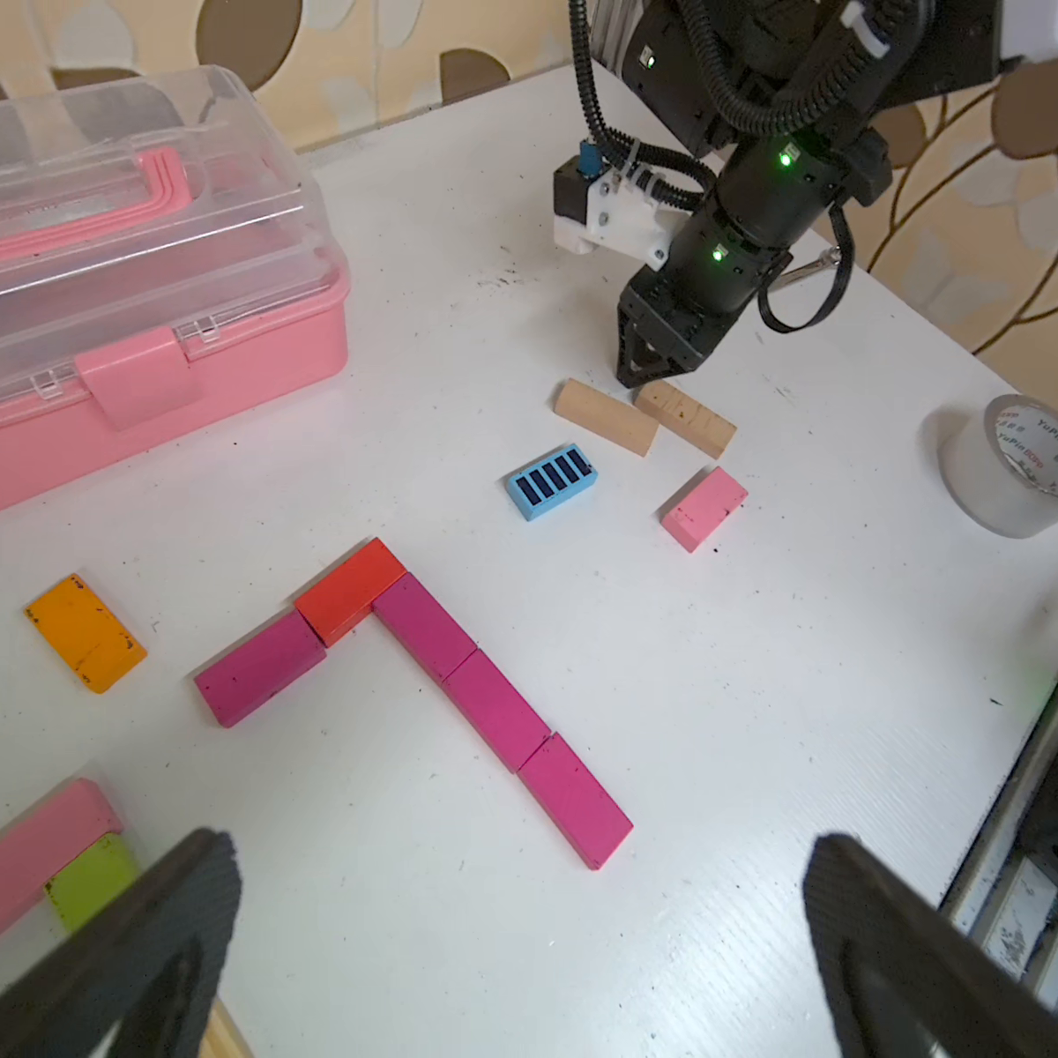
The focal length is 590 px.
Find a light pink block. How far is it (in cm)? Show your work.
Location: (28, 861)
Endpoints: (3, 830), (47, 881)
Size in the image = √((47 - 3)² + (881 - 830)²) = 67 px
True size ≈ 3.0 cm
Distance = focal length · true size / size in the image = 590 · 3.0 / 67 = 26.4 cm
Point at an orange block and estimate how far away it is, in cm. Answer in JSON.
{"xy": [85, 633], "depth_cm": 30.4}
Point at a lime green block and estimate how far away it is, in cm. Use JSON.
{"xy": [92, 878], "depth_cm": 25.8}
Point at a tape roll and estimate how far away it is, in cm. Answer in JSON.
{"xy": [1022, 468], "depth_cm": 45.2}
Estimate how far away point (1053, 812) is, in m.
0.342
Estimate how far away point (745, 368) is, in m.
0.485
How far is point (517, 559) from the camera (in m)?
0.375
